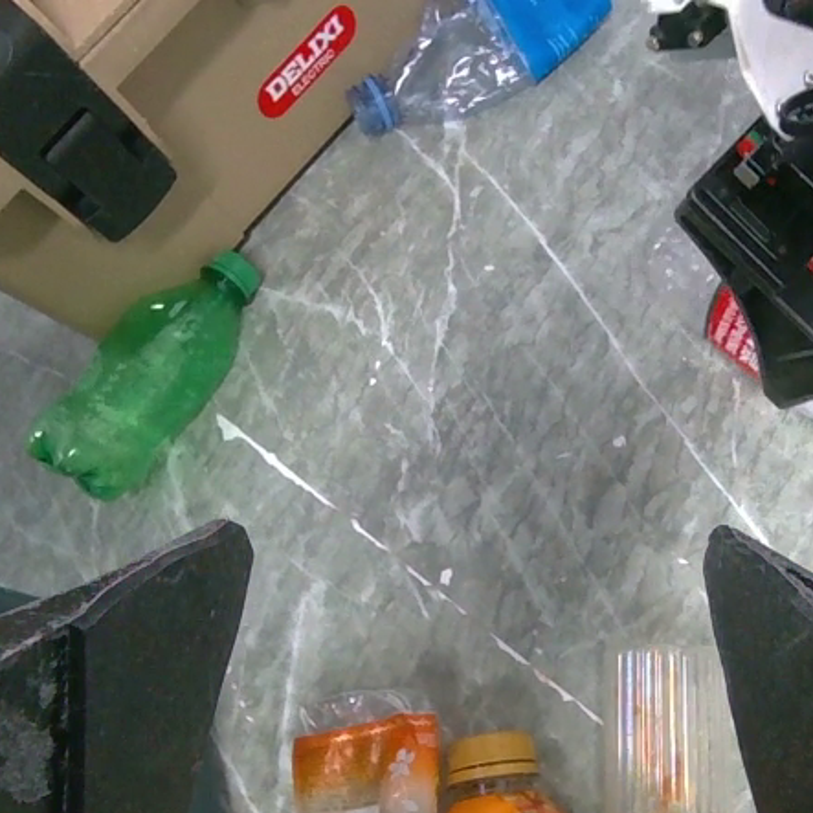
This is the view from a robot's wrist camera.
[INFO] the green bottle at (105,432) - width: 64 mm
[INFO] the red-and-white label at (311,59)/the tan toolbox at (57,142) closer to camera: the tan toolbox
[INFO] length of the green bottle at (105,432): 156 mm
